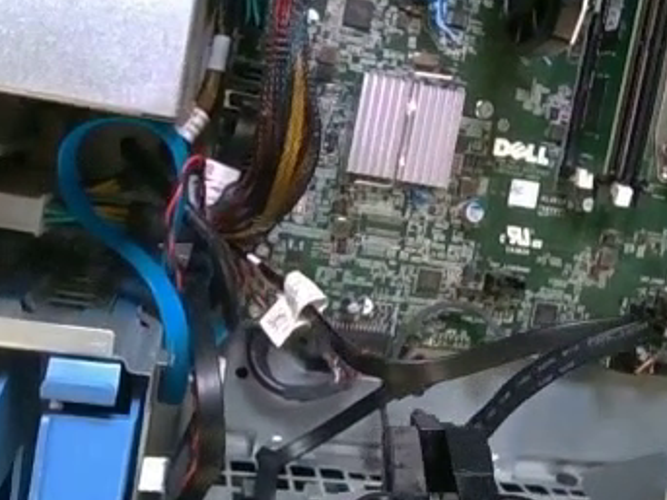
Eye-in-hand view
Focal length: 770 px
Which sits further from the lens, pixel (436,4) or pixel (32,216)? pixel (436,4)
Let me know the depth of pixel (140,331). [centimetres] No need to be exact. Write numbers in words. twenty-one centimetres
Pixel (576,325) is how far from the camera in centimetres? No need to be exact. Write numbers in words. thirty-five centimetres
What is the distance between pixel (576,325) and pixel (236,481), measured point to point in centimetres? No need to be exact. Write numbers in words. seventeen centimetres
